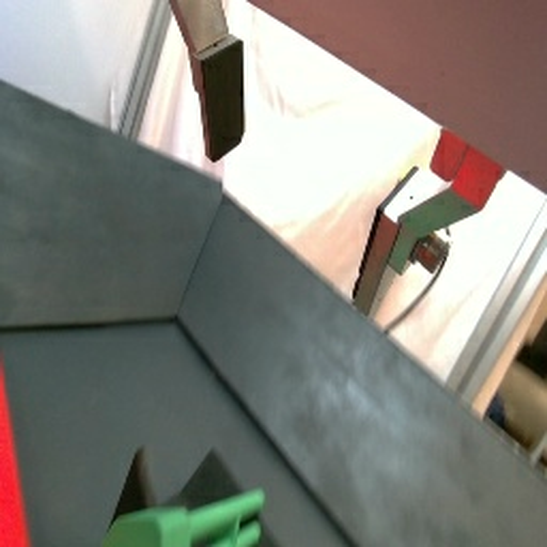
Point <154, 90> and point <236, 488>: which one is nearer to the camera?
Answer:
Point <236, 488>.
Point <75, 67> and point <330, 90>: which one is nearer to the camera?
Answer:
Point <330, 90>.
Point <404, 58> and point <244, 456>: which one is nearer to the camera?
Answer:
Point <404, 58>.
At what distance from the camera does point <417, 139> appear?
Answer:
56.8 cm.
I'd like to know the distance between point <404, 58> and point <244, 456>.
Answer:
38.2 cm.
